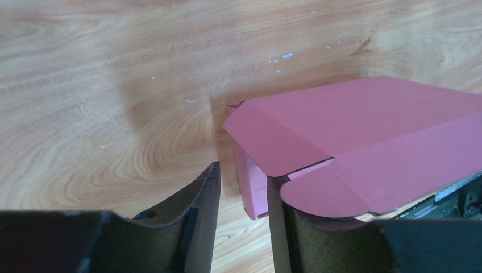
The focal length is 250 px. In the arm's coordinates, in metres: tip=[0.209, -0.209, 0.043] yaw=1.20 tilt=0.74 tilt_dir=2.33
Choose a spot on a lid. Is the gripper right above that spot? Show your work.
Lid: pixel (364, 131)
Going straight down, the gripper lands at: (224, 151)
Gap right in the picture: about 0.036 m
Gap up in the picture: about 0.031 m
Picture right, in the arm's axes = (cos(yaw), sin(yaw)) = (cos(1.20), sin(1.20)) = (0.362, 0.932)
Picture up, in the arm's axes = (-sin(yaw), cos(yaw)) = (-0.932, 0.362)
Move = gap right * picture right + gap up * picture up = 0.036 * (0.362, 0.932) + 0.031 * (-0.932, 0.362) = (-0.016, 0.045) m
Target = tip + move = (0.209, -0.209) + (-0.016, 0.045) = (0.193, -0.164) m
Distance to move = sqrt((-0.016)^2 + 0.045^2) = 0.048 m
Lined up (within 0.02 m)? 0.048 >= 0.02, so no
